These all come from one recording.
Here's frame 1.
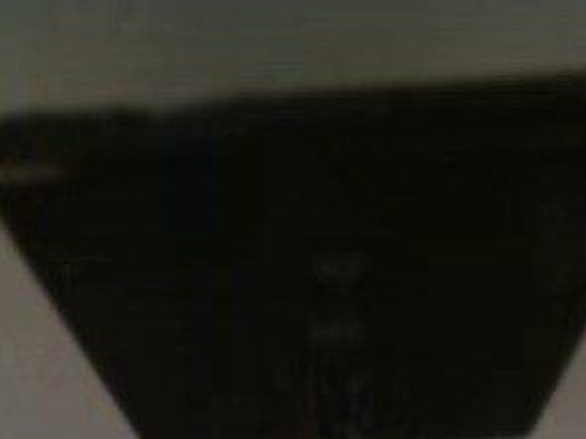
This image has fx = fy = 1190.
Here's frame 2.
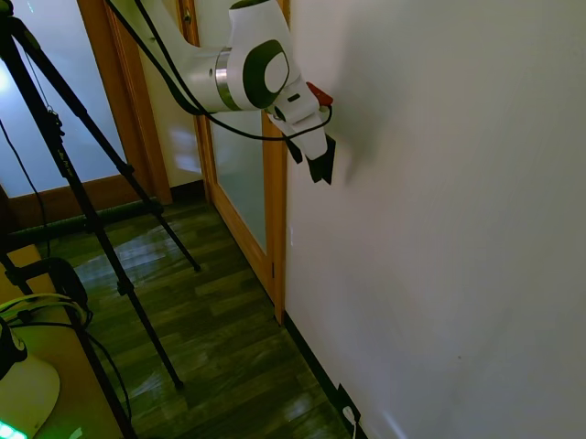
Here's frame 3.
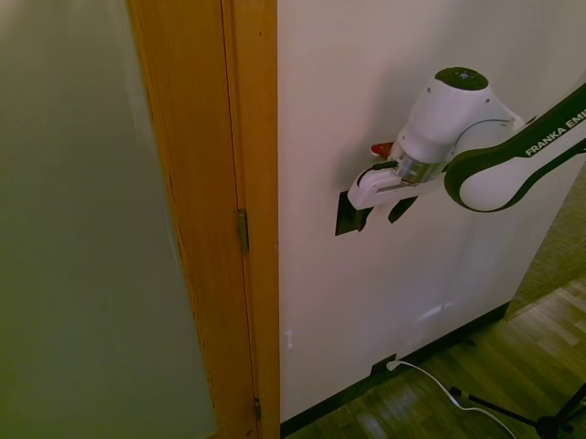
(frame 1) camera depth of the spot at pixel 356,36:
9.5 cm
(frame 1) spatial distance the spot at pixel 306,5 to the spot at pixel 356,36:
0.6 cm
